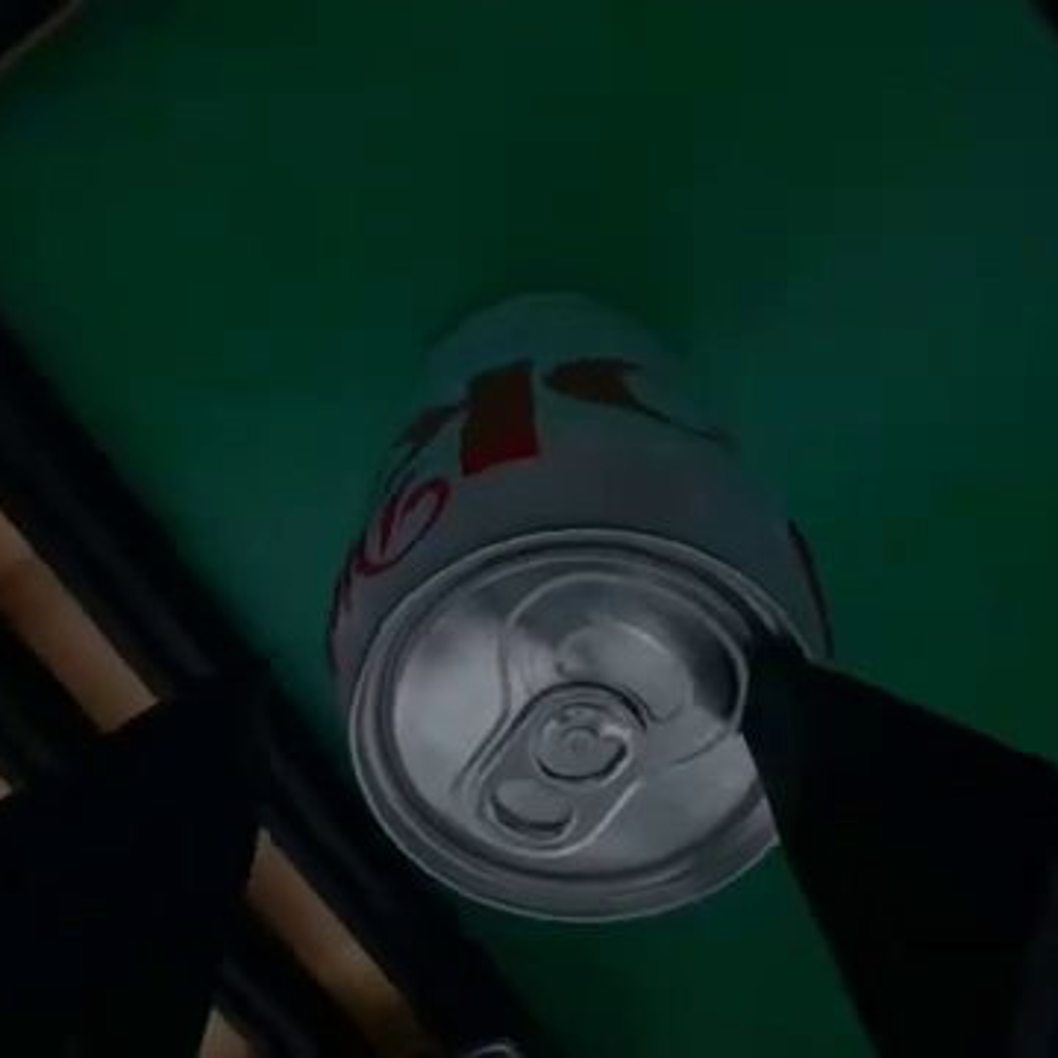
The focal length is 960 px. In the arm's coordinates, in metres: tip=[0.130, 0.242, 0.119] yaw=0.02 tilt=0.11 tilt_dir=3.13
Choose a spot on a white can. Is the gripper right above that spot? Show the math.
White can: at (577, 562)
Spot straight below the gripper: (506, 705)
Error right in the picture ≈ 0.007 m
Error up in the picture ≈ 0.018 m
Picture right, in the arm's axes = (cos(yaw), sin(yaw)) = (cos(0.02), sin(0.02)) = (1.000, 0.020)
Picture up, in the arm's axes = (-sin(yaw), cos(yaw)) = (-0.020, 1.000)
Move = error right × picture right + error up × picture up = 0.007 × (1.000, 0.020) + 0.018 × (-0.020, 1.000) = (0.007, 0.018) m
New position = tip + move = (0.130, 0.242) + (0.007, 0.018) = (0.137, 0.260) m
Length of the move = √(0.007² + 0.018²) = 0.019 m
Lined up (within 0.02 m)? 0.019 < 0.02, so yes
